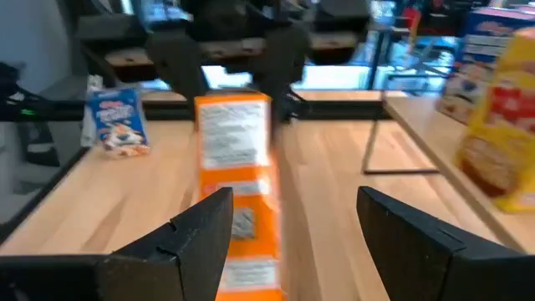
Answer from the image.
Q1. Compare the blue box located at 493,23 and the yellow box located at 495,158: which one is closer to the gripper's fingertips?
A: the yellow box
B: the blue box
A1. A

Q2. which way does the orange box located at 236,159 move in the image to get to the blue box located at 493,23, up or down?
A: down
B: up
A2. B

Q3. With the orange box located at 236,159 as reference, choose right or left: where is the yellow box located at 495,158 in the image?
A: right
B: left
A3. A

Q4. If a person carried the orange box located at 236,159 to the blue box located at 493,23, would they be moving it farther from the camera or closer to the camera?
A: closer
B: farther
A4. B

